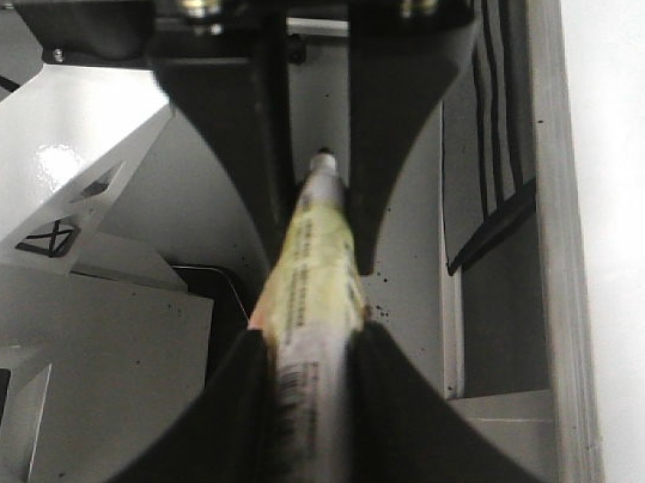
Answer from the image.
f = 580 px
[INFO] sensor-to-spot at (x=555, y=310) distance: 11.4 in
[INFO] the board at (x=636, y=177) camera range: 10.9 in
[INFO] estimated 3D distance, the board at (x=636, y=177) to the spot at (x=438, y=409): 9.5 in
[INFO] farther object (the spot at (x=105, y=315) | the spot at (x=52, y=372)): The spot at (x=105, y=315)
[INFO] distance from camera to the spot at (x=438, y=409): 3.3 in
